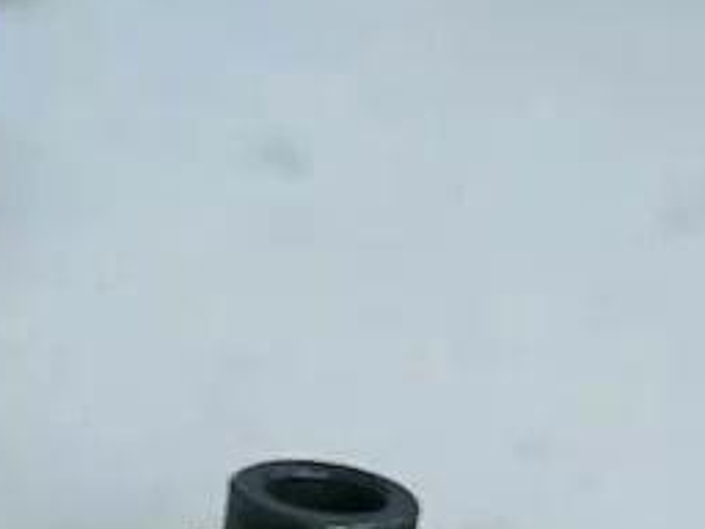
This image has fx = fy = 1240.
In this picture, how far from the camera is the spot at <408, 411> in inches? Answer: 10.6
Which is farther away in this picture, the spot at <216, 387> or the spot at <659, 133>? Answer: spot at <659, 133>
Tell which is farther away: the spot at <428, 478> or the spot at <395, 282>. Answer: spot at <395, 282>
How far away from the viewer does the spot at <442, 263> sit in inches? Answer: 12.1
Tell me how far into the scene the spot at <389, 144> sits, measured from the camera. [inches] Answer: 13.4
